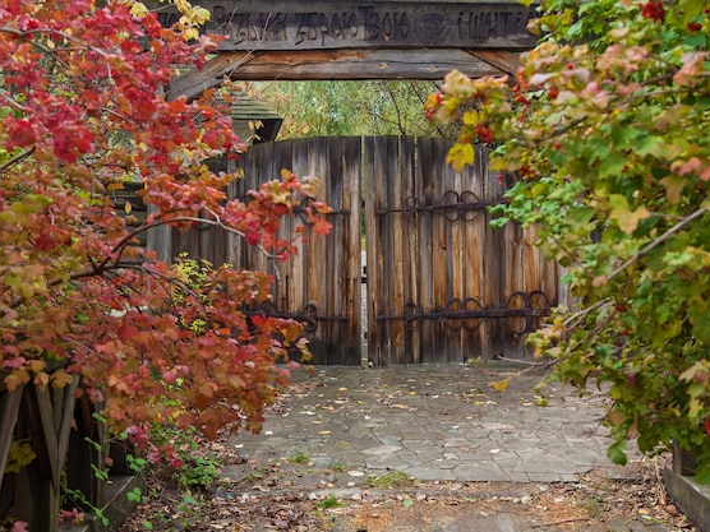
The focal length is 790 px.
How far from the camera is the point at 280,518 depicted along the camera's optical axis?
389 cm

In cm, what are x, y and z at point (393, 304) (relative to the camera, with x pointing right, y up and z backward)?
(37, -37, -751)

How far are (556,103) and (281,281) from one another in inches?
234

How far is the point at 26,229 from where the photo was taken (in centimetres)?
231

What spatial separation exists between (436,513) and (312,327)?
3687mm

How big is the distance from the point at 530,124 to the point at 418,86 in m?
9.65

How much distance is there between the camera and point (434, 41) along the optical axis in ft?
20.4

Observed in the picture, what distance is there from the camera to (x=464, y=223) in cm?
749

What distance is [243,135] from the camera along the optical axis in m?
10.0

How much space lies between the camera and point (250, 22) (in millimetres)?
6237

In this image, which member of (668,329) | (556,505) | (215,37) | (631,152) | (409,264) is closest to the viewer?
(631,152)

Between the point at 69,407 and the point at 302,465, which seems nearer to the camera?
the point at 69,407

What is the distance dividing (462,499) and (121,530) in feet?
5.57

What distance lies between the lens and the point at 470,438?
5.16 m

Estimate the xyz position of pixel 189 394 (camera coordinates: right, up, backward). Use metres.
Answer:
(-0.50, -0.39, -2.36)

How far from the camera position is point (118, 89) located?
225cm

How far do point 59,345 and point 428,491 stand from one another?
2413 mm

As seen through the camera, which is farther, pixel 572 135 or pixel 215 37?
pixel 215 37

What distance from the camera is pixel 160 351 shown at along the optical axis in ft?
7.95

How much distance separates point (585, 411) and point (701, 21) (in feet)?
14.1

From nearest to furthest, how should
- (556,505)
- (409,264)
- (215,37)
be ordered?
(215,37)
(556,505)
(409,264)

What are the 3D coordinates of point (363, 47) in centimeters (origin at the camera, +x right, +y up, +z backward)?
(7, 173, -625)
